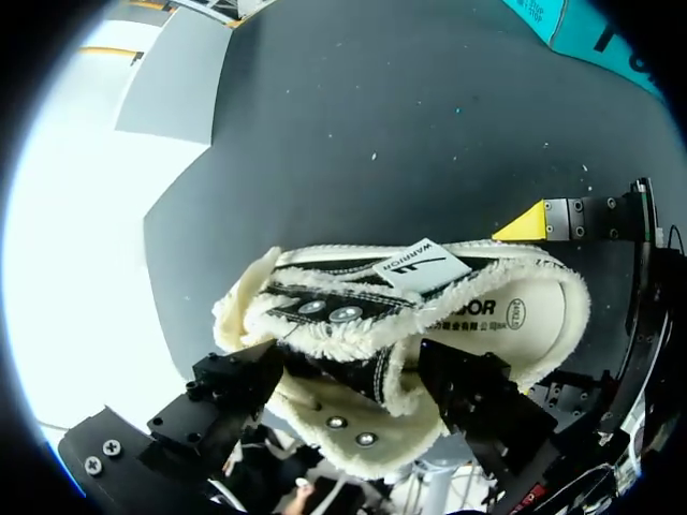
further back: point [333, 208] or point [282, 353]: Point [333, 208]
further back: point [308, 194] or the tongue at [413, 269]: Point [308, 194]
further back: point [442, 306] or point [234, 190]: Point [234, 190]
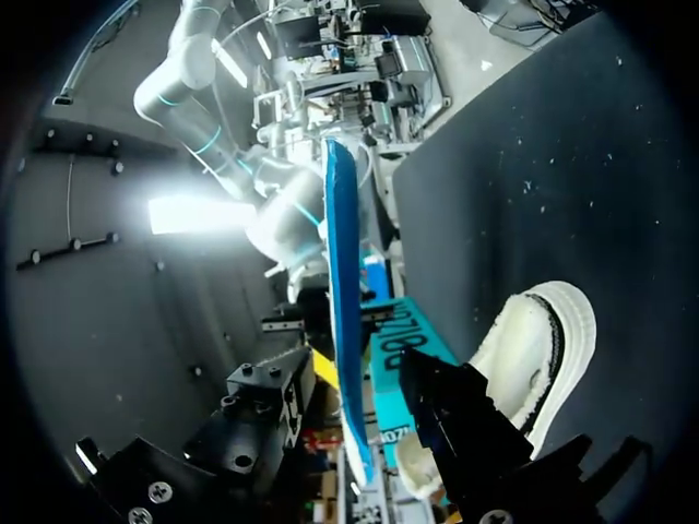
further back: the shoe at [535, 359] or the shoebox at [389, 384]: The shoebox
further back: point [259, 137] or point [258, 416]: Point [259, 137]
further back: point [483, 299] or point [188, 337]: Point [188, 337]
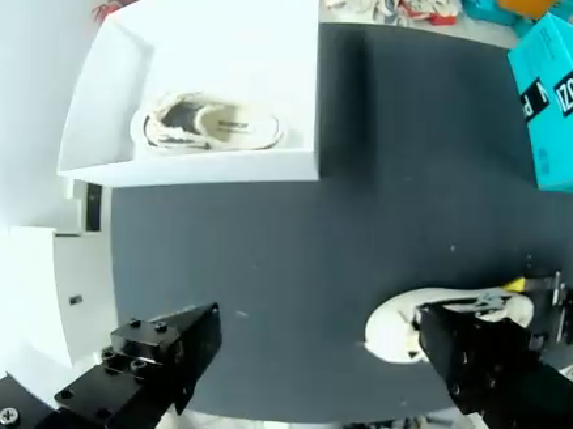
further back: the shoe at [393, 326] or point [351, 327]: Point [351, 327]
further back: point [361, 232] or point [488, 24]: Point [488, 24]
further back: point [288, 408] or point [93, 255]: Point [93, 255]
